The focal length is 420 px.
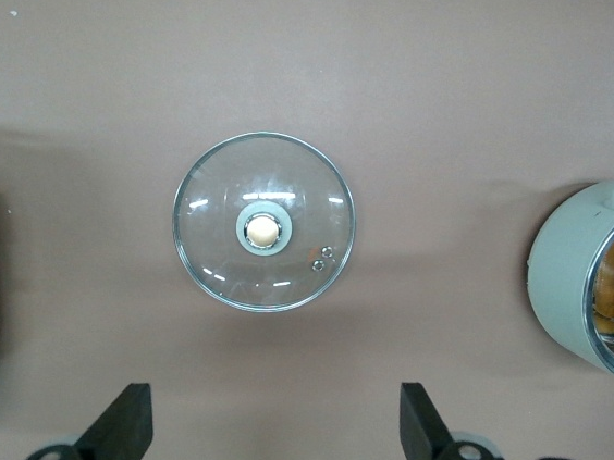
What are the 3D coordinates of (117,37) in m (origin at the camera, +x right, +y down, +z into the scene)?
(-0.237, -0.240, 0.522)

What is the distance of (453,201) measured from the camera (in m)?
0.57

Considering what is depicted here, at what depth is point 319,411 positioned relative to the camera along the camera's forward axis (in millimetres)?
603

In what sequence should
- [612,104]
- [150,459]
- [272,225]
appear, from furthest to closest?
[150,459] → [612,104] → [272,225]

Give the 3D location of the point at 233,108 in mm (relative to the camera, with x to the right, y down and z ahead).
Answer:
(-94, -156, 540)

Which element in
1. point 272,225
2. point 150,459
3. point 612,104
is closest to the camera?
point 272,225

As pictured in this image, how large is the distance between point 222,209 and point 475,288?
363mm

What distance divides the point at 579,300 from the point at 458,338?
0.17 meters

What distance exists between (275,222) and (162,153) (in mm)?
174

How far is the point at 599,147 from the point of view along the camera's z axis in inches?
22.31

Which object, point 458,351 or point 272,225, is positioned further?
point 458,351

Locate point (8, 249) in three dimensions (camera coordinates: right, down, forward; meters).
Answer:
(-0.398, 0.026, 0.553)

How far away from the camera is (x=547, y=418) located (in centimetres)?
61.9

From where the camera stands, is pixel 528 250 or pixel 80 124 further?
pixel 528 250

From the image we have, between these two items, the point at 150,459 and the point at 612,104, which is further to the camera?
the point at 150,459

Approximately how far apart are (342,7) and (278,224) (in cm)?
28.5

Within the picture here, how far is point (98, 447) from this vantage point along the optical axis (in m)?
0.11

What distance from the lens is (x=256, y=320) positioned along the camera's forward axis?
58.0cm

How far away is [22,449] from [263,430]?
34.6cm

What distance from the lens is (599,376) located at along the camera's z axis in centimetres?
61.4

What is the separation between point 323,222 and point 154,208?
22.5cm

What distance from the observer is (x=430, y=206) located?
56.8 cm

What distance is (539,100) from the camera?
554 millimetres
